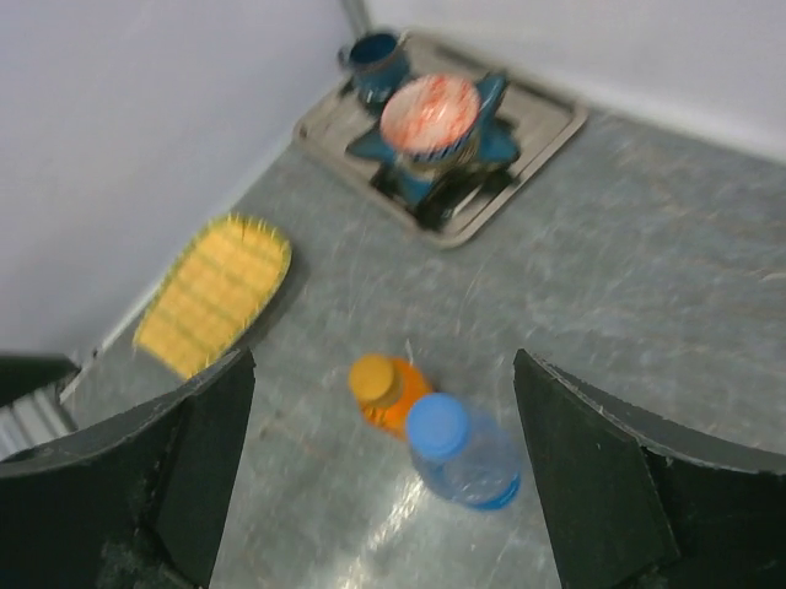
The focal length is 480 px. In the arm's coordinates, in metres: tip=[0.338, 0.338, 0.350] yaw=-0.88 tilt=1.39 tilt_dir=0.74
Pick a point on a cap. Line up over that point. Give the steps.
Cap: at (437, 420)
Going straight down, the gripper lands at: (450, 440)
Gap right in the picture ~ -0.006 m
Gap up in the picture ~ 0.010 m
Picture right, in the arm's axes = (cos(yaw), sin(yaw)) = (cos(-0.88), sin(-0.88)) = (0.637, -0.771)
Picture up, in the arm's axes = (-sin(yaw), cos(yaw)) = (0.771, 0.637)
Move = gap right * picture right + gap up * picture up = -0.006 * (0.637, -0.771) + 0.010 * (0.771, 0.637) = (0.004, 0.011) m
New position = tip + move = (0.338, 0.338) + (0.004, 0.011) = (0.342, 0.349) m
Length of the move = sqrt(0.004**2 + 0.011**2) = 0.012 m
Already lined up (within 0.02 m)? 0.012 < 0.02, so yes
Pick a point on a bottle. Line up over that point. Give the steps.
Bottle: at (386, 385)
Going straight down, the gripper lands at: (450, 440)
Gap right in the picture ~ -0.064 m
Gap up in the picture ~ 0.069 m
Picture right, in the arm's axes = (cos(yaw), sin(yaw)) = (cos(-0.88), sin(-0.88)) = (0.637, -0.771)
Picture up, in the arm's axes = (-sin(yaw), cos(yaw)) = (0.771, 0.637)
Move = gap right * picture right + gap up * picture up = -0.064 * (0.637, -0.771) + 0.069 * (0.771, 0.637) = (0.012, 0.093) m
New position = tip + move = (0.338, 0.338) + (0.012, 0.093) = (0.350, 0.431) m
Length of the move = sqrt(0.012**2 + 0.093**2) = 0.094 m
Already lined up (within 0.02 m)? 0.094 >= 0.02, so no
